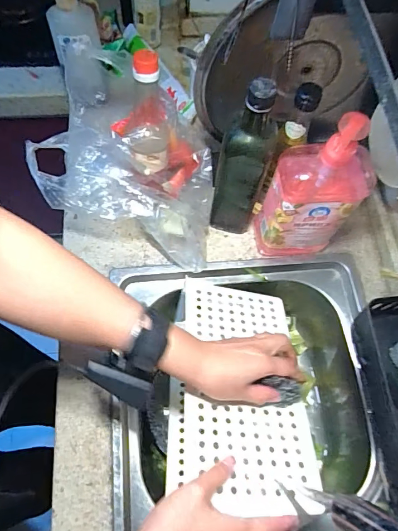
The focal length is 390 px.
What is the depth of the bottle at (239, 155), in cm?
55.7
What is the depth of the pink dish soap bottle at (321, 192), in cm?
55.5
